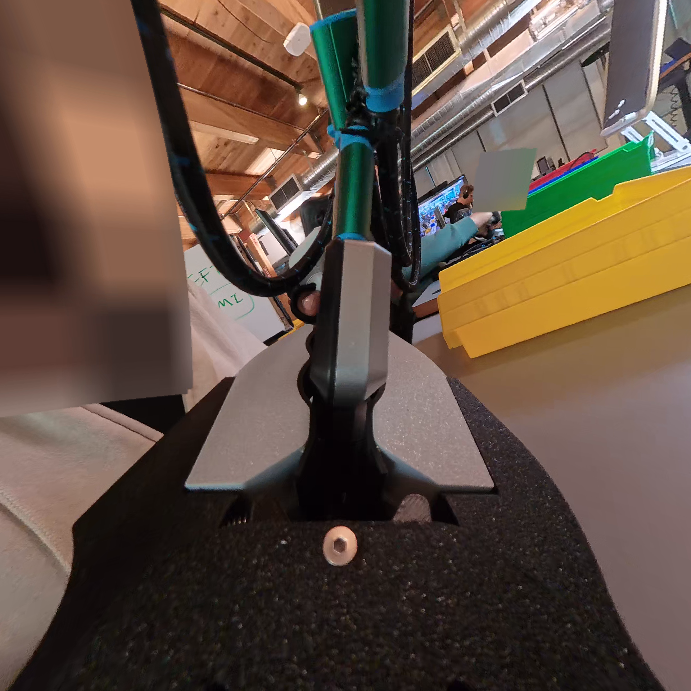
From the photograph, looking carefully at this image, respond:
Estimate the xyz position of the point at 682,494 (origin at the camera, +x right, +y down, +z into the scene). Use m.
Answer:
(0.168, 0.075, 0.145)

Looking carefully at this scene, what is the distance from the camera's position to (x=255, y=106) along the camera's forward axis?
3.751 m

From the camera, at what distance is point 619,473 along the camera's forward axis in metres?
0.168

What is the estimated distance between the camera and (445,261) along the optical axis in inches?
46.99

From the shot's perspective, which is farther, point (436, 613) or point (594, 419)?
point (594, 419)

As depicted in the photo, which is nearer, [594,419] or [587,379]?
[594,419]

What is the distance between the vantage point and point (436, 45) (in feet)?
11.310

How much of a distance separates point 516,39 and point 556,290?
6856 mm

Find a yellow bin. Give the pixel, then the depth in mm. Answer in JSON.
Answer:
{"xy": [560, 276], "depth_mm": 321}

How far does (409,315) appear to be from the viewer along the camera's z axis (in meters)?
0.210

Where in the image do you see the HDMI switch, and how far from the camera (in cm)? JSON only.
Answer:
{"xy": [358, 299], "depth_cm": 6.8}

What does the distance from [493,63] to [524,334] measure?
6.884 meters

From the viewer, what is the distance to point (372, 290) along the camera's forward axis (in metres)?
0.069

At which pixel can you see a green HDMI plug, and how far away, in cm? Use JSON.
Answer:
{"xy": [353, 194], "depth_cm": 7.9}

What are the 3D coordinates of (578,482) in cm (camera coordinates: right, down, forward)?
(14.1, 8.3, 17.6)

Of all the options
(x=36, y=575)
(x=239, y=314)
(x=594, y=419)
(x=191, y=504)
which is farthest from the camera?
(x=239, y=314)

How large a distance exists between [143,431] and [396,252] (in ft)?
0.762

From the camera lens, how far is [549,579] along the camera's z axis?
49 mm

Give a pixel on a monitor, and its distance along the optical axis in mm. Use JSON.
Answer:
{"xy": [632, 56], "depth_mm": 734}

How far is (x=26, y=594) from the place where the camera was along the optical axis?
15.5 centimetres

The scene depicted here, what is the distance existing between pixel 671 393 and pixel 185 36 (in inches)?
158.91
